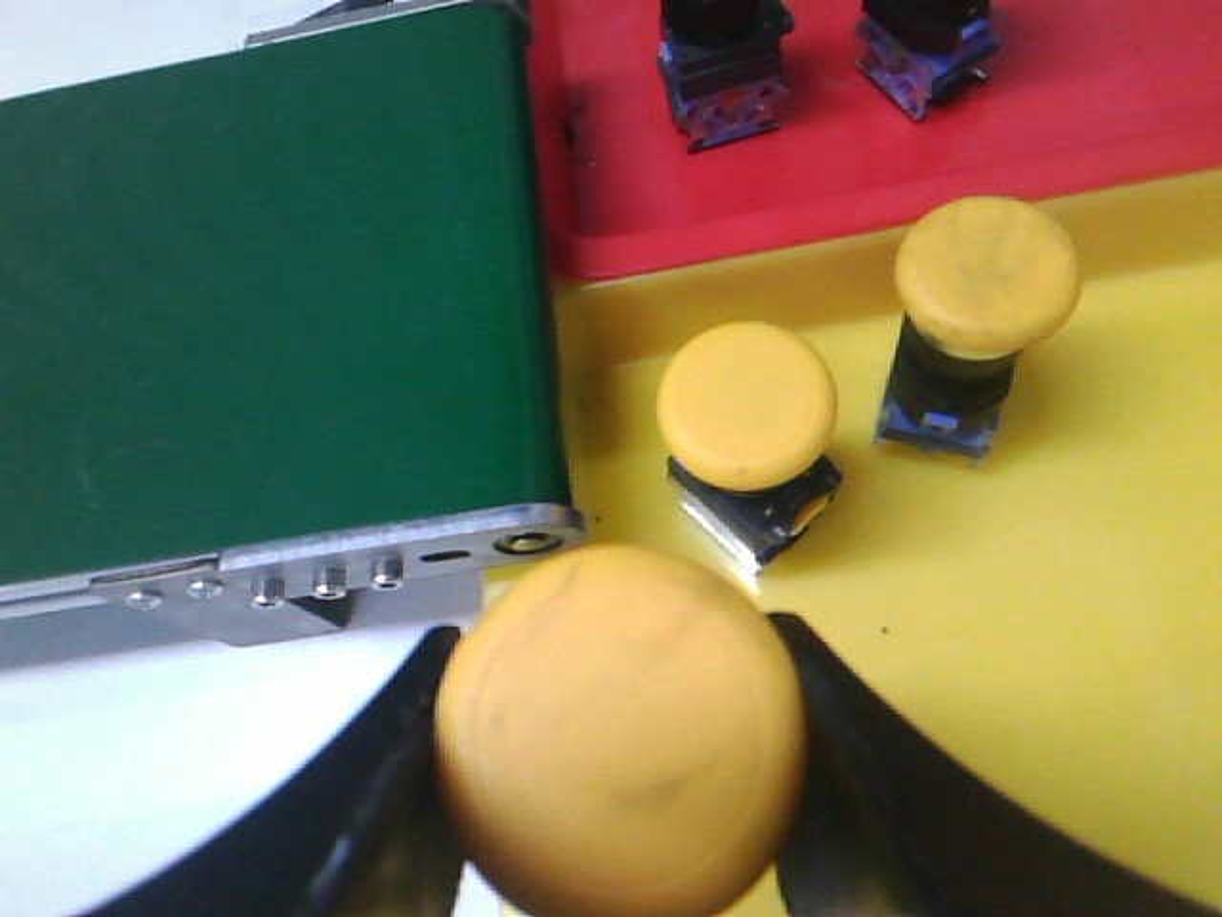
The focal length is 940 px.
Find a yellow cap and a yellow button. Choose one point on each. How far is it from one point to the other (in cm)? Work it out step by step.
Yellow cap: at (621, 734), depth ≈ 8.9 cm
Yellow button: at (986, 266), depth ≈ 19.9 cm
Offset across the image ≈ 10.1 cm
Depth offset = 19.9 − 8.9 = 11.0 cm
Total distance = √(offset across the image² + depth offset²) = √(10.1² + 11.0²) = 14.9 cm
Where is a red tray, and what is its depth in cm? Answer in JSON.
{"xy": [1100, 96], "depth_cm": 30.3}
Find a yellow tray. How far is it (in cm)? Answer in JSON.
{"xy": [1024, 597], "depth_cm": 24.9}
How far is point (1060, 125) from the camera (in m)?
0.301
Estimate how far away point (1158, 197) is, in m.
0.258
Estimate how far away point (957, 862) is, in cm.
6.6
